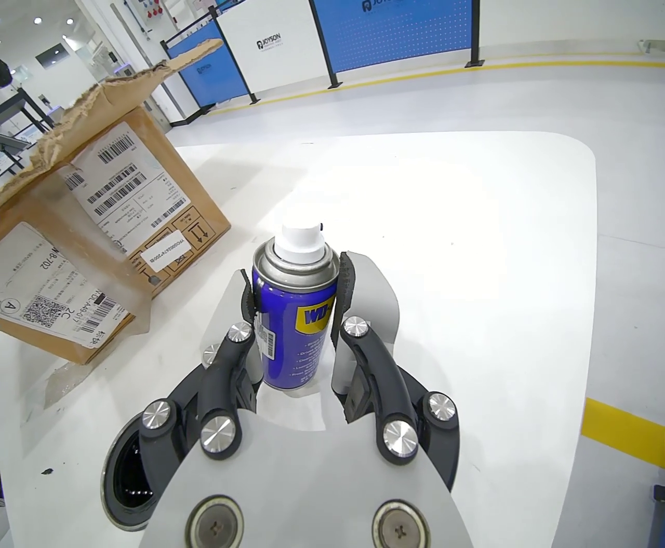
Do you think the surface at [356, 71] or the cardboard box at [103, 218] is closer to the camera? the cardboard box at [103, 218]
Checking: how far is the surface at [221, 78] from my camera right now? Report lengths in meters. about 3.544 meters
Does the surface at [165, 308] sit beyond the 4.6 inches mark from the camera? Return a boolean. true
